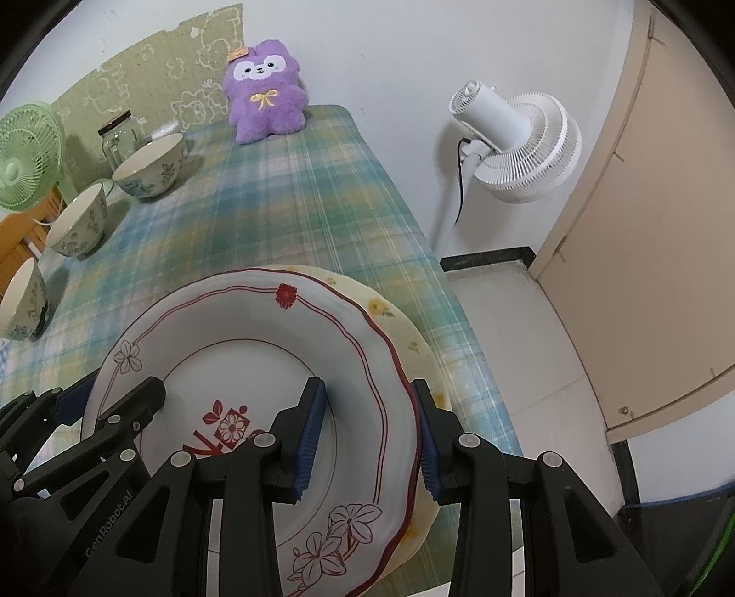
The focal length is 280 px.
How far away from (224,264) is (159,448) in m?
0.176

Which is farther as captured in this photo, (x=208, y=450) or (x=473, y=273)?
(x=473, y=273)

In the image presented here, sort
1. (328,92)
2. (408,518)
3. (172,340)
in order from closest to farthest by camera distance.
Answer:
(408,518), (172,340), (328,92)

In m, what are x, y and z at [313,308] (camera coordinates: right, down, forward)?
(-0.024, -0.002, 0.131)

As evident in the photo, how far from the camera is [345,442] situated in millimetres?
110

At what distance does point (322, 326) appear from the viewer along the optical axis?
0.128m

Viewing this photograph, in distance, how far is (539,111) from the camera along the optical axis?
38.3 cm

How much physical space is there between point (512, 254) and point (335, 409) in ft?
4.256

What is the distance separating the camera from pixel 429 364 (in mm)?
148

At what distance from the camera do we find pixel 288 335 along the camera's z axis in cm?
13.8

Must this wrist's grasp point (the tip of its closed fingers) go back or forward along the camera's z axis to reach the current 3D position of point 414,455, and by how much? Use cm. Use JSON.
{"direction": "back", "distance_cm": 4.2}

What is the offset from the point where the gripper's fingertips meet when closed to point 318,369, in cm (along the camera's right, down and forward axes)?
(-2.3, -1.1, 0.1)

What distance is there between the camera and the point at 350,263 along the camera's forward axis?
238mm

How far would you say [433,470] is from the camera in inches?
2.94

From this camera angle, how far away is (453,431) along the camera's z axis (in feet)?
0.278

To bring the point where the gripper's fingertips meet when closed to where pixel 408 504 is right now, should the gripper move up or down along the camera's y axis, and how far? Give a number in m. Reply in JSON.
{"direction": "down", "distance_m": 0.028}

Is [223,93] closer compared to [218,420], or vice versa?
[218,420]

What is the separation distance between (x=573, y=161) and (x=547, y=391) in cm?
84.0

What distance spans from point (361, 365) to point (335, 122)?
463 millimetres

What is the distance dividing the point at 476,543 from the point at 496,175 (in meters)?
0.609

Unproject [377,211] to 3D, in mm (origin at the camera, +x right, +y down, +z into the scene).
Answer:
(12, -104, 275)

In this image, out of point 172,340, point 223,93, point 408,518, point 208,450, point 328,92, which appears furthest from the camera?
point 328,92

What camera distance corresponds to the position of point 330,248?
9.72 inches

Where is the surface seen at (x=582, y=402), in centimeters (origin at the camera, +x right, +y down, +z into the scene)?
(87.6, 35.8, 85.7)

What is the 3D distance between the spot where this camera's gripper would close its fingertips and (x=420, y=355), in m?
0.038

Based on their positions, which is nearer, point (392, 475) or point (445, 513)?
point (392, 475)

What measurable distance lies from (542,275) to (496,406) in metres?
1.204
